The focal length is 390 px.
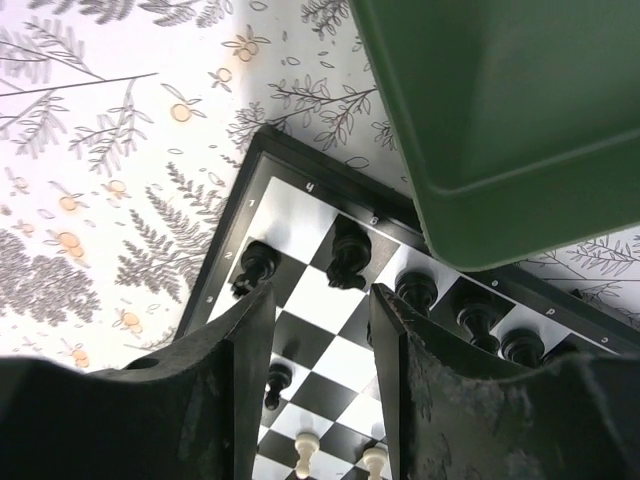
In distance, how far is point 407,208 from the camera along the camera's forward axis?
170 millimetres

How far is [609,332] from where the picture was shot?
0.183m

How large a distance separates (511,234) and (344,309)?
0.091 m

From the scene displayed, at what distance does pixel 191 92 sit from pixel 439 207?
0.119m

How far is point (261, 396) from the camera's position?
126mm

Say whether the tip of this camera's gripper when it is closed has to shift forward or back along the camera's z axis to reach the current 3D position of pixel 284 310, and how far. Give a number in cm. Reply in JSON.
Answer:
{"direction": "forward", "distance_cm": 5.4}

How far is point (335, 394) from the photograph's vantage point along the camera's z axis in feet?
0.751

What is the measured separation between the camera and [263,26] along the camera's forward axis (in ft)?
0.509

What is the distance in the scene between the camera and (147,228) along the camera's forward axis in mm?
210

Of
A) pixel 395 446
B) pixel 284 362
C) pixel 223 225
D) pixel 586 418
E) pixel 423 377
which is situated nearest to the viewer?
pixel 586 418

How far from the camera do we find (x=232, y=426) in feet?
0.290

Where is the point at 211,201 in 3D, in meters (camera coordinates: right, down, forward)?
(-0.057, -0.021, 0.197)

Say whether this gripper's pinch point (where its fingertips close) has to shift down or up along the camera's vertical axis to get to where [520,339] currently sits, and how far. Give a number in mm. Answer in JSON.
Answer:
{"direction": "down", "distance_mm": 26}

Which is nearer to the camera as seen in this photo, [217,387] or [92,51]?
[217,387]

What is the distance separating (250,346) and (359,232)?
0.083 meters

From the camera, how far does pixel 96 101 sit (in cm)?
17.9

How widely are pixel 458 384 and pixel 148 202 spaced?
0.616ft

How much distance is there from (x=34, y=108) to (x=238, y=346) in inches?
6.86

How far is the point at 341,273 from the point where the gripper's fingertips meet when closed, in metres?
0.014

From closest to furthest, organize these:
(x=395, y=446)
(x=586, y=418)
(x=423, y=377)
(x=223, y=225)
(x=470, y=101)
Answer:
(x=586, y=418) → (x=423, y=377) → (x=395, y=446) → (x=470, y=101) → (x=223, y=225)

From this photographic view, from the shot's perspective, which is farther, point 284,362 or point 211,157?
point 284,362

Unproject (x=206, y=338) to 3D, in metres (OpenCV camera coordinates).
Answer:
(-0.028, 0.022, 0.092)

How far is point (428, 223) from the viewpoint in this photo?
0.426 ft

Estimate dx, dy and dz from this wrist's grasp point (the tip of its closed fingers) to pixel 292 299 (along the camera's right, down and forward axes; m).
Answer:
(-0.014, 0.009, 0.050)

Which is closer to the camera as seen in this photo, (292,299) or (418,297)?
(418,297)

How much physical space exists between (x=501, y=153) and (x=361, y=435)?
0.185 metres

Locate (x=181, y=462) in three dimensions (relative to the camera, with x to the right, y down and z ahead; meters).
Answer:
(-0.024, 0.036, 0.065)
